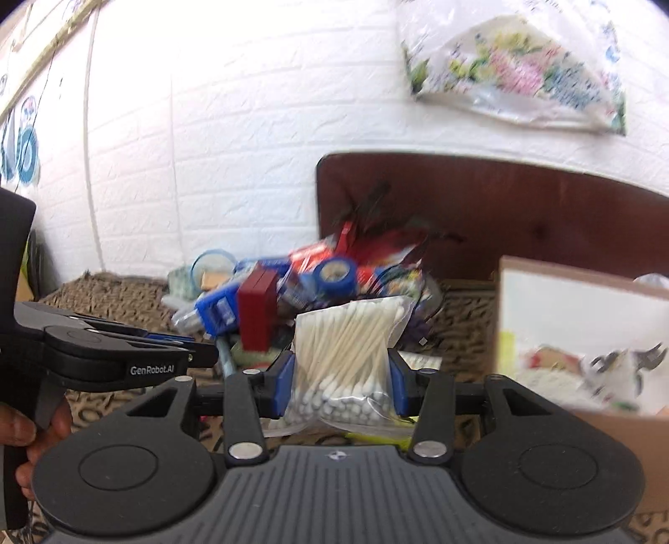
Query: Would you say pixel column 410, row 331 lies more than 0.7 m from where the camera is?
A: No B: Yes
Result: A
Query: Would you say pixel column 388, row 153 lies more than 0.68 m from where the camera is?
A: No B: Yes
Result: A
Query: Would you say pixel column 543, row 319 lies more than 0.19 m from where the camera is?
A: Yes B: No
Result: A
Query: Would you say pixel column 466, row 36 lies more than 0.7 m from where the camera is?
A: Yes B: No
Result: B
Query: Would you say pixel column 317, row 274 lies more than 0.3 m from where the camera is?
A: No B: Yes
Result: B
